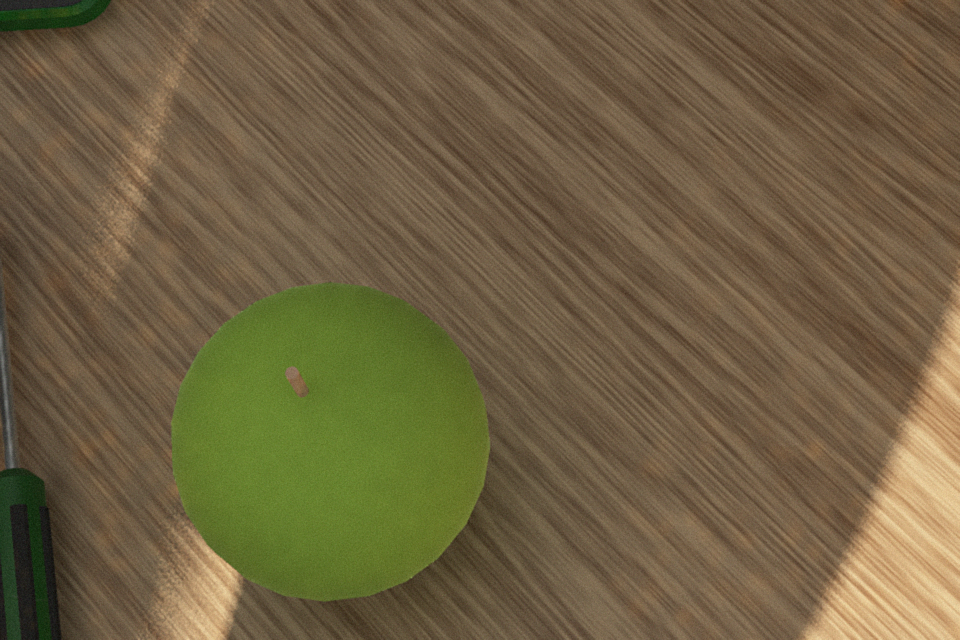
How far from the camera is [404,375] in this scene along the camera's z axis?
327mm

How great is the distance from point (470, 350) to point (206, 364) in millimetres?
75

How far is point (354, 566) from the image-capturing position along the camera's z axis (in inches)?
12.91

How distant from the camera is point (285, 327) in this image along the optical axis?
13.04 inches

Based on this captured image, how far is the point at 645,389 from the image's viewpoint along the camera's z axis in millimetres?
381

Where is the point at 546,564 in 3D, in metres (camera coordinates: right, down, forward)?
(0.015, 0.054, 0.368)

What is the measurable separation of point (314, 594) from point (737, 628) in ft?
0.300

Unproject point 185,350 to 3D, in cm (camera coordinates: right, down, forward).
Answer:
(-7.0, 0.7, 39.6)

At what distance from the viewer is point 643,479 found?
0.373m

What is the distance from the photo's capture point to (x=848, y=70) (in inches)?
16.01

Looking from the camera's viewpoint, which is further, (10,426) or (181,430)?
(10,426)

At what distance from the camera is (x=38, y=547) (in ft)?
1.212

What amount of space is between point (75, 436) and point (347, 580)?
0.093 m

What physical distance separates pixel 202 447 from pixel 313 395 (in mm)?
25

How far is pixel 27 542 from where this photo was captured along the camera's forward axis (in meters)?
0.368

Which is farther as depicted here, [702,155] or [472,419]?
[702,155]

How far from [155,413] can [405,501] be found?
0.091 metres

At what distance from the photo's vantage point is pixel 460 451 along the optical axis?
0.333 m

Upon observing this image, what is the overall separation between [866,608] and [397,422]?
0.112 m

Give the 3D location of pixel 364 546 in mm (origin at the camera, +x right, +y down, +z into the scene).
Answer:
(-22, 44, 326)

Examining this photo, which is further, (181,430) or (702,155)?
(702,155)
